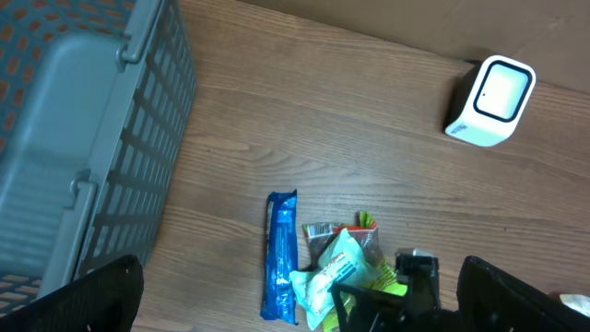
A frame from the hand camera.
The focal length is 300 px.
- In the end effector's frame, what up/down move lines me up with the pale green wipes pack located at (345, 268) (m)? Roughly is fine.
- Move 0.23m down.
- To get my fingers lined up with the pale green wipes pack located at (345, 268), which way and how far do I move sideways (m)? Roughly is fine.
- 0.07m to the right, approximately.
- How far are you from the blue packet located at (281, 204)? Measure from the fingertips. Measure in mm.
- 340mm in a straight line.
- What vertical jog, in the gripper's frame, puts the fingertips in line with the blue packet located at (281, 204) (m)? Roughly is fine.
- Go 0.17m down.
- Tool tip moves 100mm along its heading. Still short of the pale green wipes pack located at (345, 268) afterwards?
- Yes
